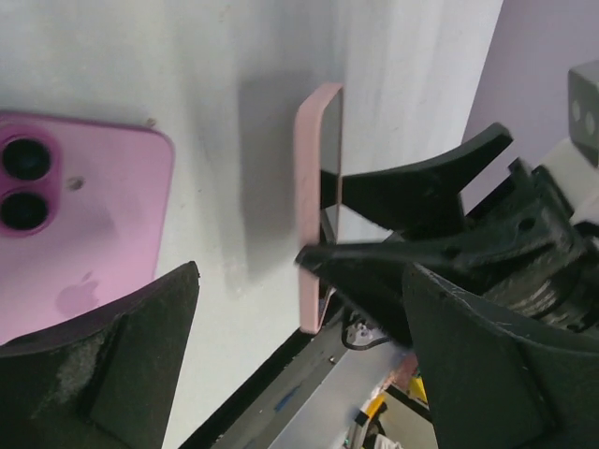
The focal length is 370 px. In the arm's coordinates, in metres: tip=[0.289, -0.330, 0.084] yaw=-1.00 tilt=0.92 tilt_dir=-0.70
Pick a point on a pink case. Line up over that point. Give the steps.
Pink case: at (92, 254)
Going straight down, the gripper lands at: (184, 208)
Error right in the image ≈ -0.050 m
Error up in the image ≈ 0.006 m (measured parallel to the ground, though from here the point appears below the landing spot)
Image right, in the arm's axes = (cos(yaw), sin(yaw)) = (cos(-1.00), sin(-1.00)) = (0.540, -0.841)
Image up, in the arm's axes = (-sin(yaw), cos(yaw)) = (0.841, 0.540)
Move = error right × image right + error up × image up = -0.050 × (0.540, -0.841) + 0.006 × (0.841, 0.540) = (-0.022, 0.045) m
Target = tip + move = (0.289, -0.330) + (-0.022, 0.045) = (0.267, -0.285) m
Length of the move = √((-0.022)² + 0.045²) = 0.050 m
Lined up already (within 0.02 m)? 0.050 ≥ 0.02, so no
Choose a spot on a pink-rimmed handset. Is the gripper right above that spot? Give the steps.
Pink-rimmed handset: at (311, 112)
Going straight down, the gripper lands at: (184, 208)
Error right in the image ≈ 0.048 m
Error up in the image ≈ 0.045 m
Image right, in the arm's axes = (cos(yaw), sin(yaw)) = (cos(-1.00), sin(-1.00)) = (0.540, -0.841)
Image up, in the arm's axes = (-sin(yaw), cos(yaw)) = (0.841, 0.540)
Move = error right × image right + error up × image up = 0.048 × (0.540, -0.841) + 0.045 × (0.841, 0.540) = (0.064, -0.016) m
Target = tip + move = (0.289, -0.330) + (0.064, -0.016) = (0.353, -0.346) m
Length of the move = √(0.064² + (-0.016)²) = 0.066 m
Lined up (within 0.02 m)? 0.066 ≥ 0.02, so no
